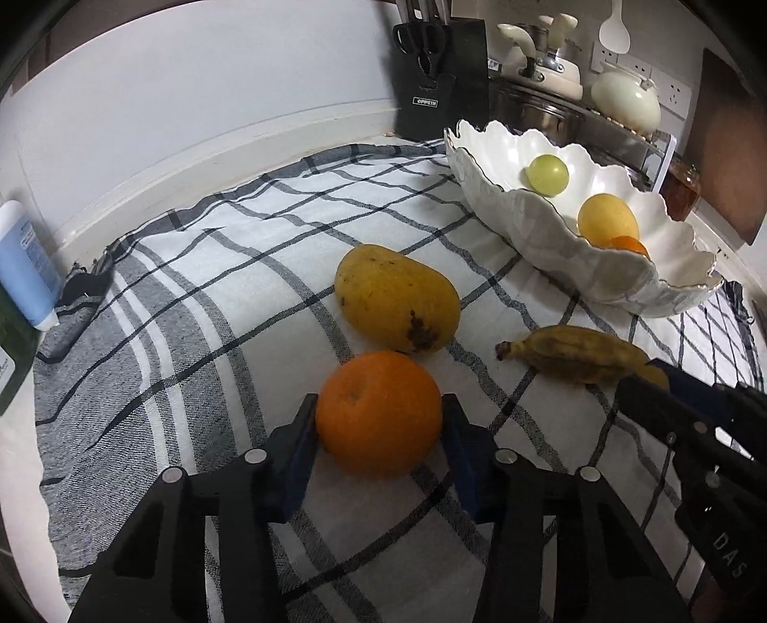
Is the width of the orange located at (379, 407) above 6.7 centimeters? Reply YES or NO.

NO

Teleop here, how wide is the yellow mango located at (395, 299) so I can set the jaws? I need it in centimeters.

about 4.4 centimeters

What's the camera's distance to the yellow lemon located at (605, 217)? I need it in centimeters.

about 17.4 centimeters

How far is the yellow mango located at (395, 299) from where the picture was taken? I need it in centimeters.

about 12.6 centimeters

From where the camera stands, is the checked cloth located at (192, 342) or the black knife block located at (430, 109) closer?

the checked cloth

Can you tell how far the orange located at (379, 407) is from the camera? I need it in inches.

about 3.5 inches

